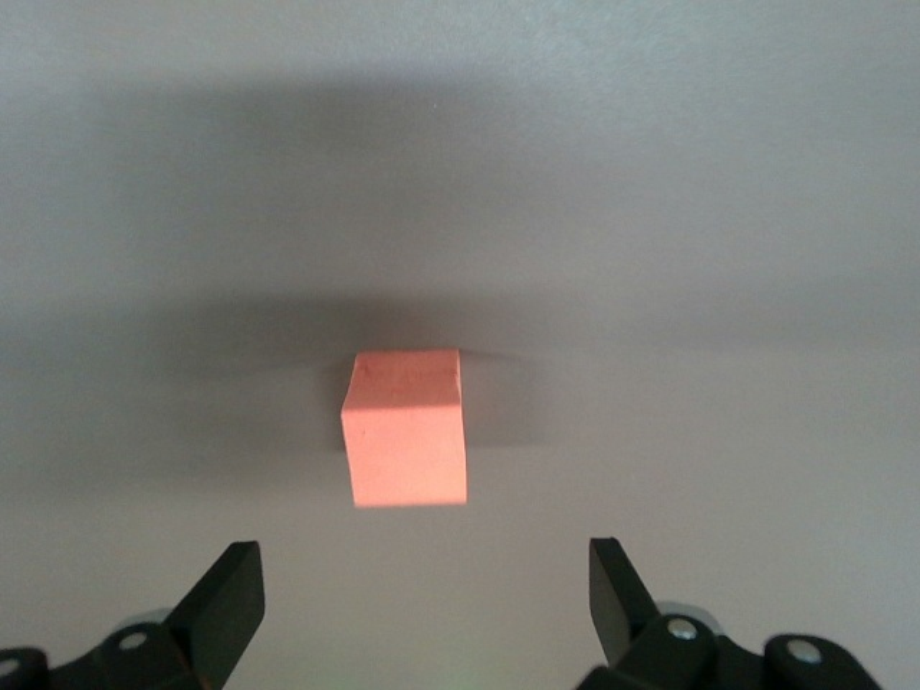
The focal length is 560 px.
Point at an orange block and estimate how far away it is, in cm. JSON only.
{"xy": [400, 410], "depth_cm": 28.3}
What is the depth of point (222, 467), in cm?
37.4
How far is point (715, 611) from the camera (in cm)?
43.6
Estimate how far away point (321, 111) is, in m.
0.28
